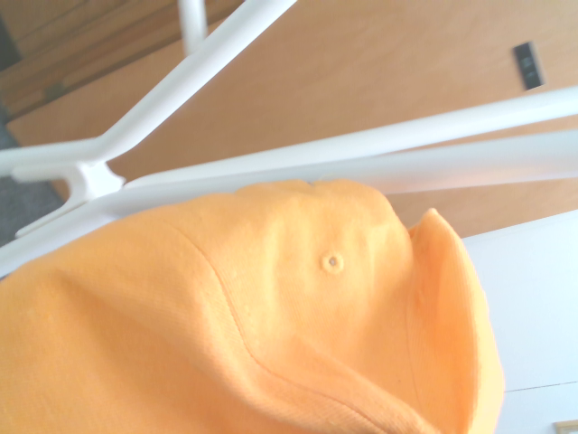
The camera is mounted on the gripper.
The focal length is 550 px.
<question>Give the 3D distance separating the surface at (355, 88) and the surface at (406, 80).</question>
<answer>About 0.14m.</answer>
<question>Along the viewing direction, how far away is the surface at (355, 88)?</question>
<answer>About 1.52m.</answer>
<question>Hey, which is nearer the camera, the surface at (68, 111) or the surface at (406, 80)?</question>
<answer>The surface at (406, 80).</answer>
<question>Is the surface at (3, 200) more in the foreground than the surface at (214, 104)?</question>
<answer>No.</answer>
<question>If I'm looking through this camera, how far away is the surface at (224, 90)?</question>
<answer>About 1.59m.</answer>
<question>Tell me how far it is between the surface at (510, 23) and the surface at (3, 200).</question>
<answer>About 1.66m.</answer>
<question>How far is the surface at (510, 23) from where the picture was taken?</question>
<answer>About 1.42m.</answer>
